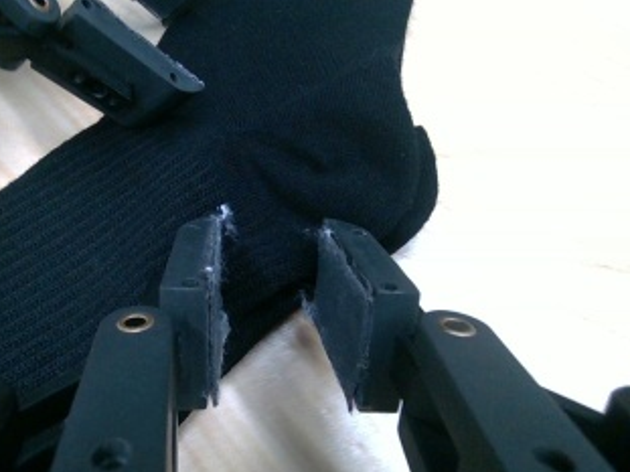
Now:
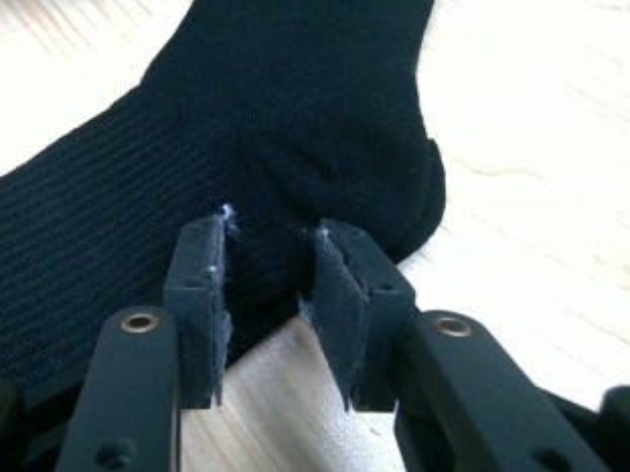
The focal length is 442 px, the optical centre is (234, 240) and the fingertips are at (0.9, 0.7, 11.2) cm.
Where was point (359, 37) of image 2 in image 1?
[342, 28]
